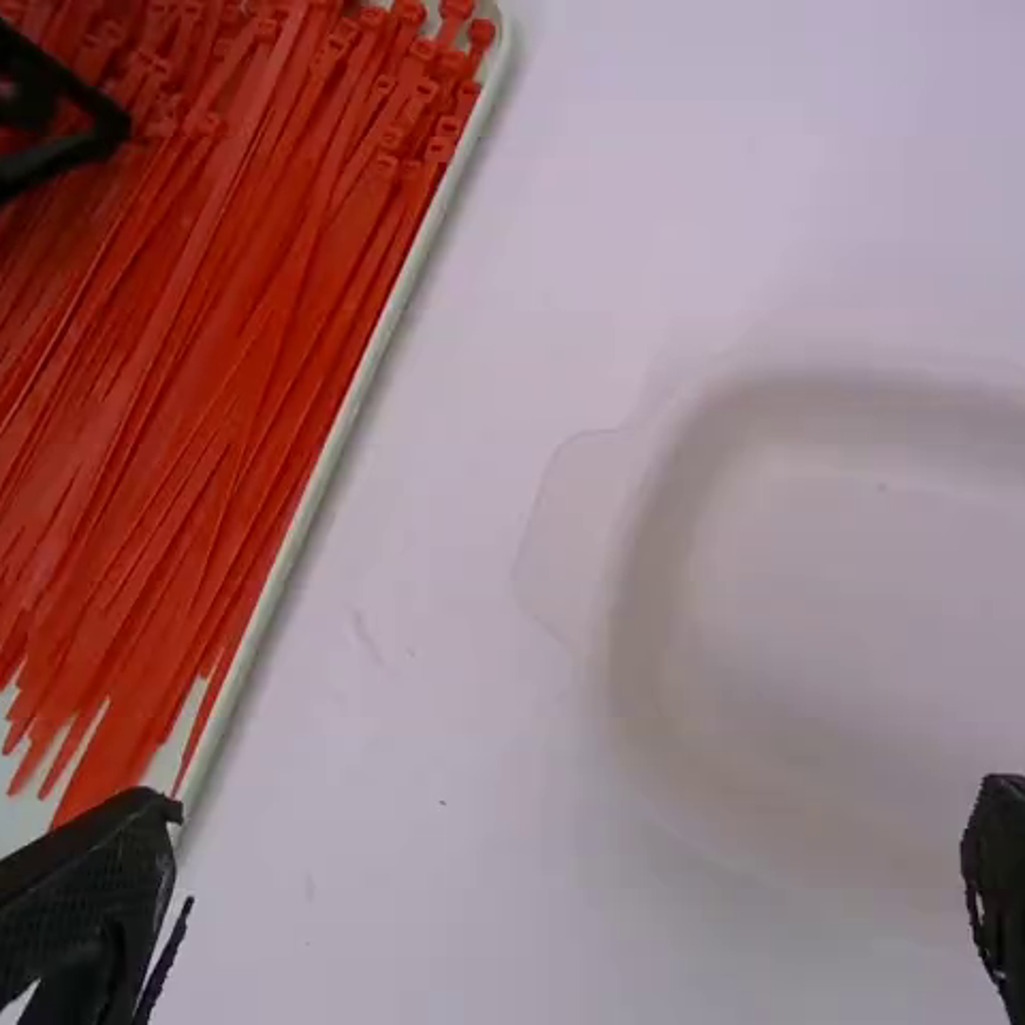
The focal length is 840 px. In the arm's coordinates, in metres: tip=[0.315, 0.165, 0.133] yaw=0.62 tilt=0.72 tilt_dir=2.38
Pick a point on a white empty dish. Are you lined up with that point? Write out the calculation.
White empty dish: at (908, 620)
Spot straight below the gripper: (669, 774)
Gap right in the picture ≈ 0.073 m
Gap up in the picture ≈ 0.044 m
Picture right, in the arm's axes = (cos(yaw), sin(yaw)) = (cos(0.62), sin(0.62)) = (0.814, 0.581)
Picture up, in the arm's axes = (-sin(yaw), cos(yaw)) = (-0.581, 0.814)
Move = gap right × picture right + gap up × picture up = 0.073 × (0.814, 0.581) + 0.044 × (-0.581, 0.814) = (0.034, 0.078) m
Goal = tip + move = (0.315, 0.165) + (0.034, 0.078) = (0.349, 0.243) m
Distance to move = √(0.034² + 0.078²) = 0.085 m
Lined up (within 0.02 m)? 0.085 ≥ 0.02, so no
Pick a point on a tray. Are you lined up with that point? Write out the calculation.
Tray: at (246, 428)
Spot straight below the gripper: (669, 774)
Gap right in the picture ≈ -0.143 m
Gap up in the picture ≈ 0.118 m
Picture right, in the arm's axes = (cos(yaw), sin(yaw)) = (cos(0.62), sin(0.62)) = (0.814, 0.581)
Picture up, in the arm's axes = (-sin(yaw), cos(yaw)) = (-0.581, 0.814)
Move = gap right × picture right + gap up × picture up = -0.143 × (0.814, 0.581) + 0.118 × (-0.581, 0.814) = (-0.185, 0.013) m
Goal = tip + move = (0.315, 0.165) + (-0.185, 0.013) = (0.130, 0.178) m
Distance to move = √((-0.185)² + 0.013²) = 0.185 m
Lined up (within 0.02 m)? 0.185 ≥ 0.02, so no
